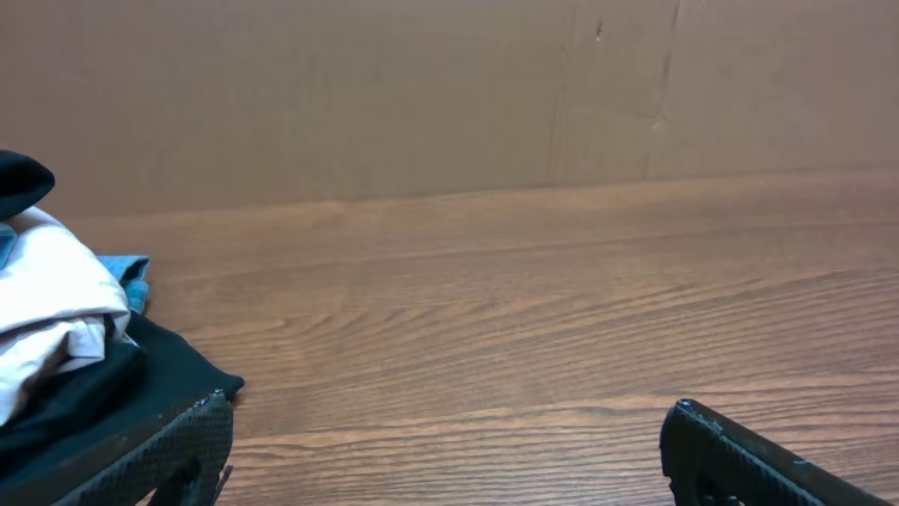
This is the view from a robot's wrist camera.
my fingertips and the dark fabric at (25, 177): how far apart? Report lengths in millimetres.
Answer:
351
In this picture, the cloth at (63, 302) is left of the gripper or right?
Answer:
left
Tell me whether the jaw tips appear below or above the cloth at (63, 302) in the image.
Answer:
below
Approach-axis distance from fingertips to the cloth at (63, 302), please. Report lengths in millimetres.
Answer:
144
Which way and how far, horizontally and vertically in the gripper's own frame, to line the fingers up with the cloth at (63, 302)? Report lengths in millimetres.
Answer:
left 217, down 64
